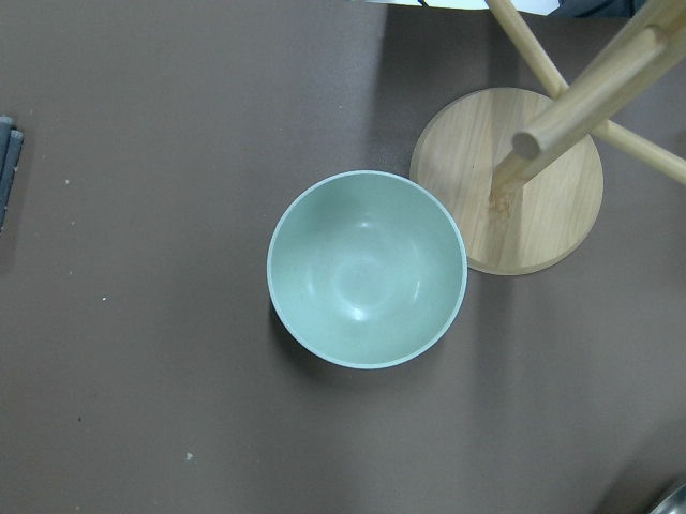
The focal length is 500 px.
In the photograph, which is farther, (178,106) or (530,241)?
(178,106)

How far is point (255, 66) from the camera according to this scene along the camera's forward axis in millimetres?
412

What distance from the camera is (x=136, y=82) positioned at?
0.412m

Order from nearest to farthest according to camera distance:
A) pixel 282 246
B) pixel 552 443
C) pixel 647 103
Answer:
pixel 282 246 < pixel 552 443 < pixel 647 103

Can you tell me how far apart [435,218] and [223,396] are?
0.207m

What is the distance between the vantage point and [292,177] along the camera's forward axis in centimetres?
39.8

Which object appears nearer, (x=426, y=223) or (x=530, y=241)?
(x=426, y=223)

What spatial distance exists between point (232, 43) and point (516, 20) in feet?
0.817

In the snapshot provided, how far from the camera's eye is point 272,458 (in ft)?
1.211

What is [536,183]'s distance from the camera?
38.2cm

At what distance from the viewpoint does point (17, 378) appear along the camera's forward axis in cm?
38.2

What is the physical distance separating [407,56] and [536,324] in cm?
24.0

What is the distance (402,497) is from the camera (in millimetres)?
363

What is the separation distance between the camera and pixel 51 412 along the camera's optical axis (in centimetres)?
37.8

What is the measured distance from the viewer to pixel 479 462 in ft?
1.198

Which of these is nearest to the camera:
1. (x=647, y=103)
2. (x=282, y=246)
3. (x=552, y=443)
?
(x=282, y=246)

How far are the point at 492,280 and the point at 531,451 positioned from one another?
12.9 cm

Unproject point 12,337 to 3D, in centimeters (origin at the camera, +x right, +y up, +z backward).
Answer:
(-26.0, -6.5, -38.6)

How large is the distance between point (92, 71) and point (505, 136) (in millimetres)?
344

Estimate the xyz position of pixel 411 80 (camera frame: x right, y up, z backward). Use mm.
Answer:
(55, 144, -407)

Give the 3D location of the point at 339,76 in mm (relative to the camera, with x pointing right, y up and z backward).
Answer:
(-4, 148, -409)

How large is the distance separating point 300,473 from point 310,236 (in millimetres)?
176
